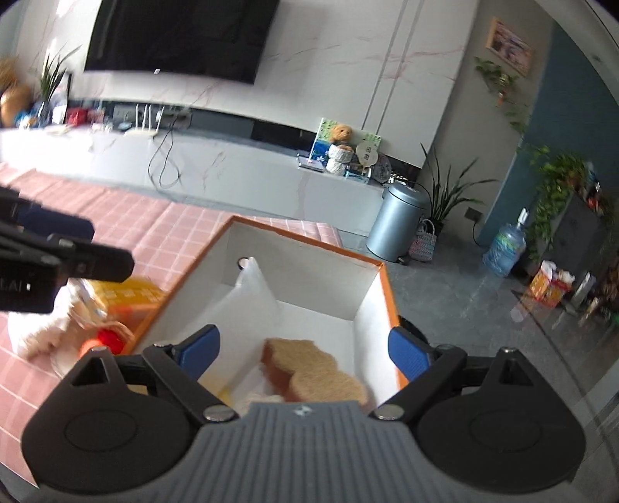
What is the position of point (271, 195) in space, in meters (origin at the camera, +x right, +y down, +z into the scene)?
(-0.189, -0.369, 1.623)

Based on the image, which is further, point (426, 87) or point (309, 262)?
point (426, 87)

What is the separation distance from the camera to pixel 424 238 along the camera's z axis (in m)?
1.687

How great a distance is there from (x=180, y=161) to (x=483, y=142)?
2.064 metres

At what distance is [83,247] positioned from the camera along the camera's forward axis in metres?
0.101

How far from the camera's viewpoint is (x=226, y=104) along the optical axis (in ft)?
5.068

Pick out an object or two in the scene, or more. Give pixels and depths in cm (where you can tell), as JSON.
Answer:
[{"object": "box", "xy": [391, 306], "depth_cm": 31.2}, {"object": "tan plush", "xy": [313, 368], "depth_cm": 28.3}, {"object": "white plush toy", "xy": [42, 333]}, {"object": "white plastic sheet", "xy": [252, 294], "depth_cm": 29.0}]

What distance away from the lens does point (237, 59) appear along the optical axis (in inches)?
51.62

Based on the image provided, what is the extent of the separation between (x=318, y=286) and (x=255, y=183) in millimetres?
1288

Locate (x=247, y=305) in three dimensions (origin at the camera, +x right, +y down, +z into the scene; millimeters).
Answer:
(-58, 44, 286)

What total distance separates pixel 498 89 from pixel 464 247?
52.86 inches

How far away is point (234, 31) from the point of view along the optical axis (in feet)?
3.973

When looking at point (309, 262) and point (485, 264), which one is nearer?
point (309, 262)

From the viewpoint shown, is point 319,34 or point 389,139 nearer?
point 319,34

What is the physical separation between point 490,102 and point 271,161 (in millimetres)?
1639

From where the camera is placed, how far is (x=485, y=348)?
46.21 inches

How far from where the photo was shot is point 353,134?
5.485 feet

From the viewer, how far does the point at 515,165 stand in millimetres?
1780
